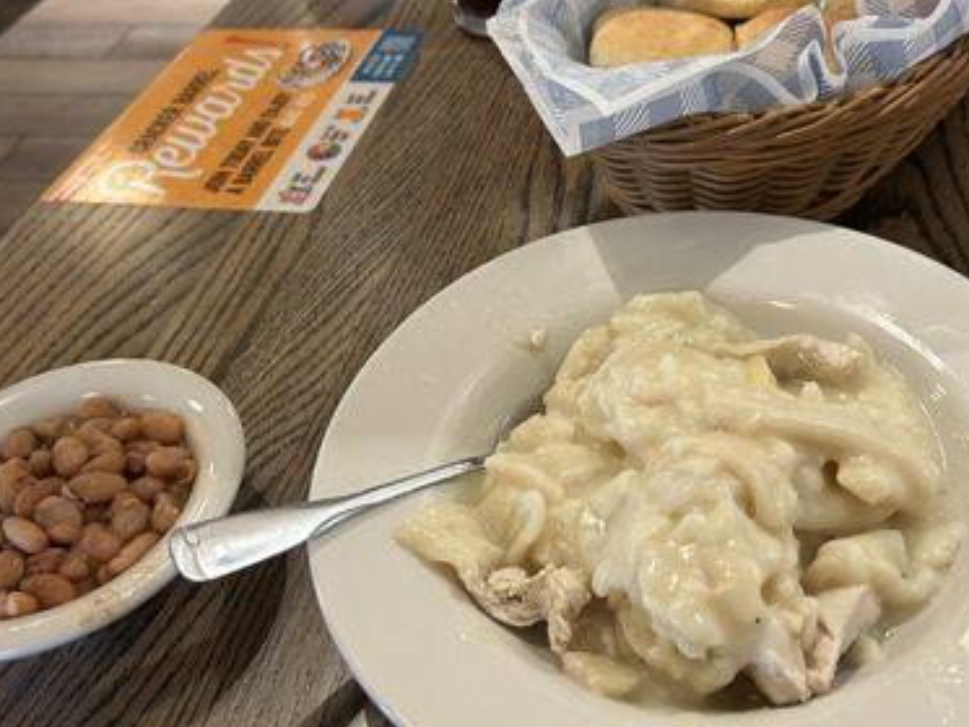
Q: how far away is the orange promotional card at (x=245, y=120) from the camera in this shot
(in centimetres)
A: roughly 75.6 cm
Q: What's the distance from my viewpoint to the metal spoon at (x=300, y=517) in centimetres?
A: roughly 48.2 cm
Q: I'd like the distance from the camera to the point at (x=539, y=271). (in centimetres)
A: roughly 57.6 cm
